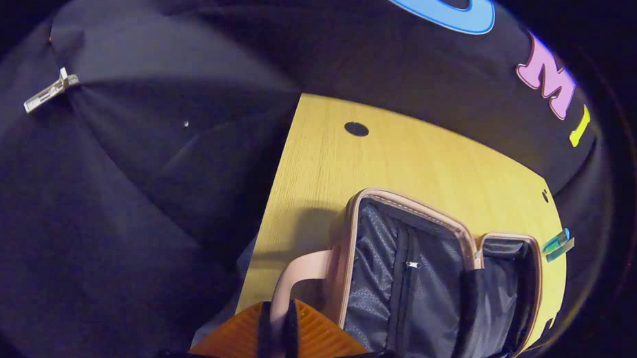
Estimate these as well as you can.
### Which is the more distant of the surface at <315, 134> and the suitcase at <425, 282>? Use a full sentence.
Of the surface at <315, 134> and the suitcase at <425, 282>, the more distant from the viewpoint is the surface at <315, 134>.

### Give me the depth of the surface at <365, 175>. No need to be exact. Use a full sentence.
The z-distance from the camera to the surface at <365, 175> is 40 cm.

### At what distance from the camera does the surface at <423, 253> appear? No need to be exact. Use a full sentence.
The surface at <423, 253> is at a depth of 27 cm.

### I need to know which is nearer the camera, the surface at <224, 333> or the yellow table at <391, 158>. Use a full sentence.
Checking the surface at <224, 333> against the yellow table at <391, 158>, the one with less depth is the surface at <224, 333>.

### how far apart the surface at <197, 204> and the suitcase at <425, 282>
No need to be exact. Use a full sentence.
The suitcase at <425, 282> lies at a distance from the surface at <197, 204> of about 45 cm.

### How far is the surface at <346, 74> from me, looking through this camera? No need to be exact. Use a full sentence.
The camera is separated from the surface at <346, 74> by 45 cm.

